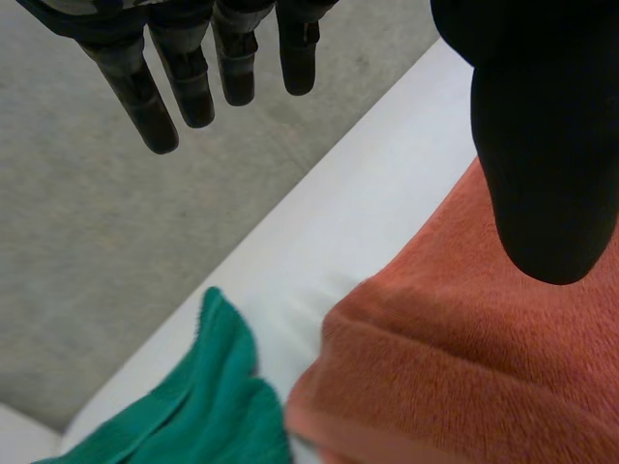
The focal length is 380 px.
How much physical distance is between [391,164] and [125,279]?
16.77 inches

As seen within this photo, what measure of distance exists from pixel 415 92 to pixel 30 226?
59.5 cm

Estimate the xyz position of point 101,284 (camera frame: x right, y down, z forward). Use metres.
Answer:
(-0.312, 0.074, 0.563)

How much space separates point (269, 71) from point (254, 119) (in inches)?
3.29

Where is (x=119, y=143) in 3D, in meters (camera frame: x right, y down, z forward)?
(-0.277, -0.133, 0.546)

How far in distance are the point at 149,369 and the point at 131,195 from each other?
0.25m

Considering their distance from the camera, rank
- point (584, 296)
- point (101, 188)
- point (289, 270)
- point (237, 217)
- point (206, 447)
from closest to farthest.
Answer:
point (584, 296)
point (206, 447)
point (289, 270)
point (101, 188)
point (237, 217)

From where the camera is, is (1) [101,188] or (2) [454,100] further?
(1) [101,188]

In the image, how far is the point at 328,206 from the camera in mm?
493

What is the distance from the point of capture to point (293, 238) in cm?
49.5

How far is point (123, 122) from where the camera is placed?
0.55m

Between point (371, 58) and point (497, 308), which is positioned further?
point (371, 58)

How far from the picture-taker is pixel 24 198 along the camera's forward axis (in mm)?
508

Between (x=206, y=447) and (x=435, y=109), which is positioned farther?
(x=435, y=109)

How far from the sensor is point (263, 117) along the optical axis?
2.069 ft

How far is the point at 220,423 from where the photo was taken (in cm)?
26.1

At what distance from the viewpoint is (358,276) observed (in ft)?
1.08

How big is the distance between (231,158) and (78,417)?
0.46m

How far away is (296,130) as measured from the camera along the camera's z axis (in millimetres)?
658

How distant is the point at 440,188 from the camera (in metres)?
0.35

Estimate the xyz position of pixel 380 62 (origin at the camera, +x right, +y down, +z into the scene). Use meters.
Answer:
(0.131, -0.325, 0.709)

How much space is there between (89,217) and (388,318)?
18.71 inches

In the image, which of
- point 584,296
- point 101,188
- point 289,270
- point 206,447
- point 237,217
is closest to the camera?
point 584,296
